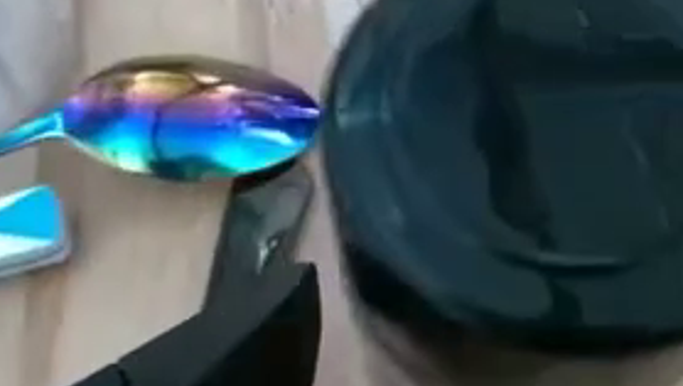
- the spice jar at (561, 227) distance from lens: 6.7 cm
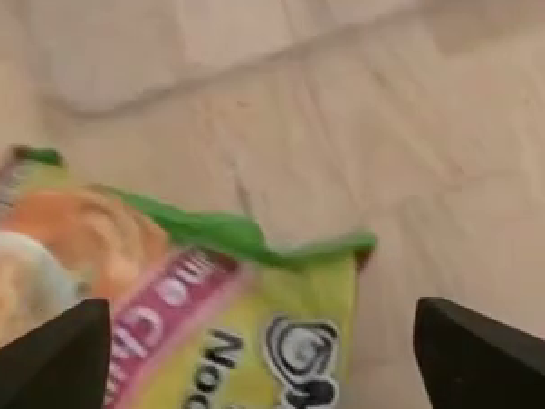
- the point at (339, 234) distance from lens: 18.9 cm
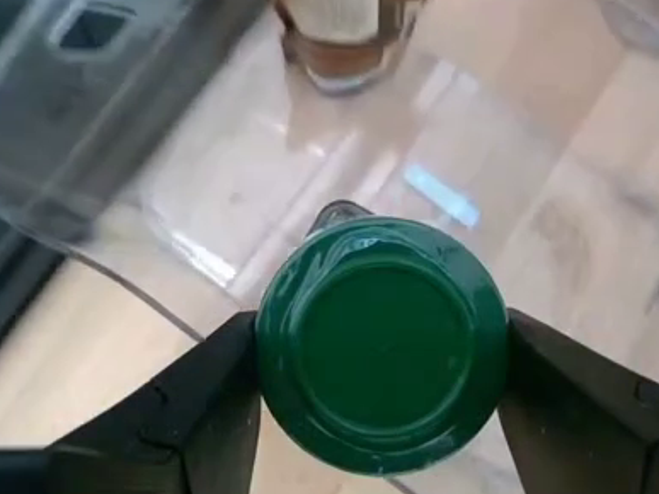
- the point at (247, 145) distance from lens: 24.5 cm
